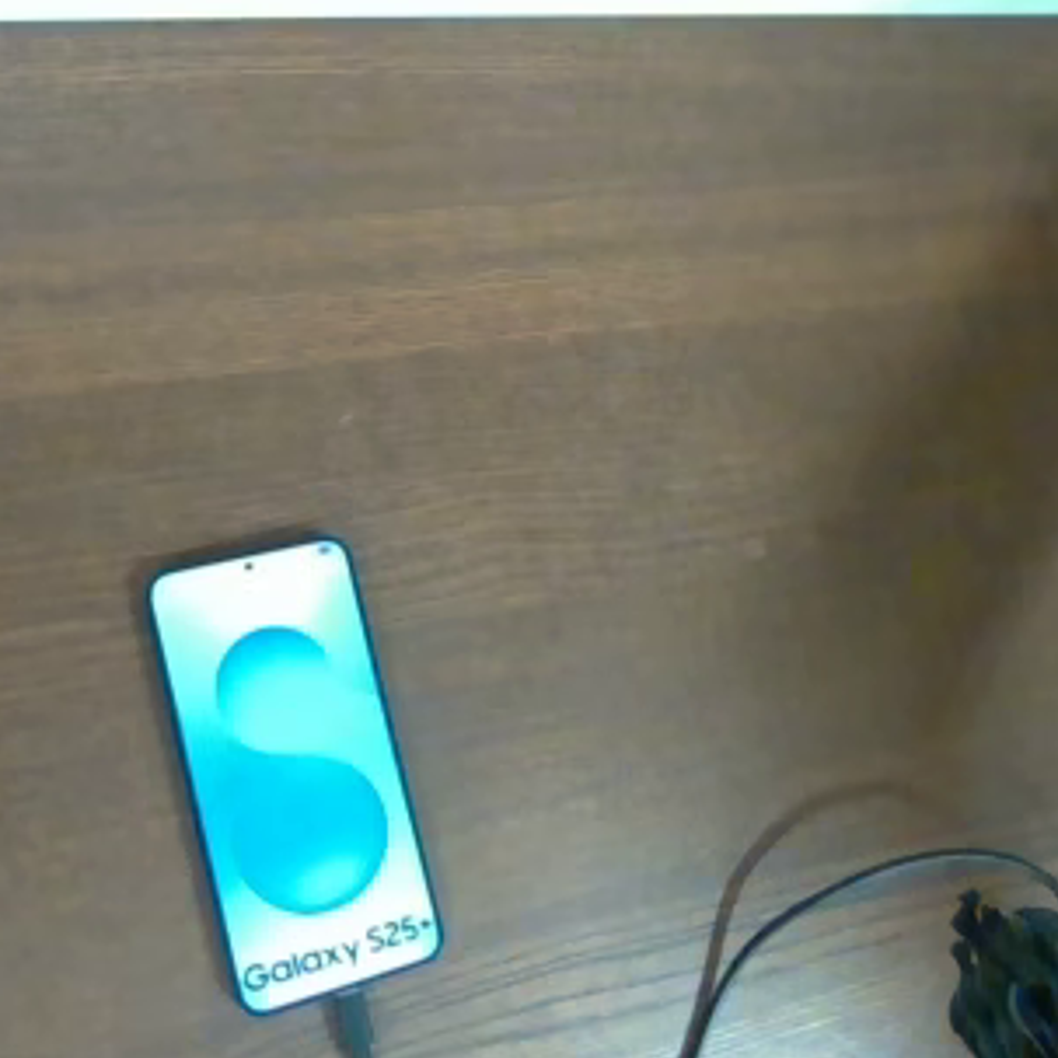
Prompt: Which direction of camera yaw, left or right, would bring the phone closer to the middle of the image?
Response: left

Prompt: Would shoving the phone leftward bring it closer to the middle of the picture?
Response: no

